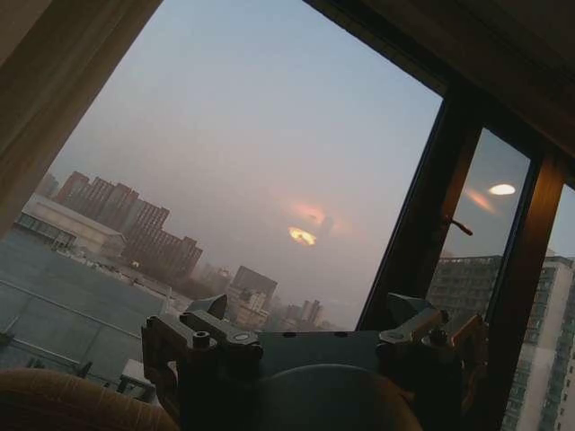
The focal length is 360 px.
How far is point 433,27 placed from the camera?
1.366m

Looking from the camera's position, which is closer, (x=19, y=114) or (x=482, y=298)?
(x=19, y=114)

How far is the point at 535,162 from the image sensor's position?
158.6cm

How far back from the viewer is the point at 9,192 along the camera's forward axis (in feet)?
2.536

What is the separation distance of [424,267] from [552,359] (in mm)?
801

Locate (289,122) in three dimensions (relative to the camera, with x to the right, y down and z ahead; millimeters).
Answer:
(-6, -350, 1293)

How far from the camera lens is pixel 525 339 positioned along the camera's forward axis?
1.501 meters

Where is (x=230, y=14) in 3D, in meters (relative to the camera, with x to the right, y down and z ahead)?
(-0.220, -0.736, 1.275)

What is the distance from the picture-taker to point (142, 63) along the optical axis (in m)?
1.164

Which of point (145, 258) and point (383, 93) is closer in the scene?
point (145, 258)

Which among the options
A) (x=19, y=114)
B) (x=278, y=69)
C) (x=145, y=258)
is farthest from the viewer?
(x=278, y=69)

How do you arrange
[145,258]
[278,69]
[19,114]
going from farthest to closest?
[278,69] → [145,258] → [19,114]

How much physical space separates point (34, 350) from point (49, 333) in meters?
0.057

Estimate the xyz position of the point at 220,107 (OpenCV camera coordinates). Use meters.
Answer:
(-0.244, -0.385, 1.225)

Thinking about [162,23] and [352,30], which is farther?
[352,30]

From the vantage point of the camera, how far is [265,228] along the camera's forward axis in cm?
122.1

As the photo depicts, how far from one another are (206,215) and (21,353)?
64.3cm

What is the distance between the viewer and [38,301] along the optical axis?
101.2cm

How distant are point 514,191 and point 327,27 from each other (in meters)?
1.066

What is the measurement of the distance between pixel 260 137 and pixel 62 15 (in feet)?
2.081

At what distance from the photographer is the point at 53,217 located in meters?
1.044

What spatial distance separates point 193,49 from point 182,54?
4.1cm

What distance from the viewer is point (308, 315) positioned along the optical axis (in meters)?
1.227
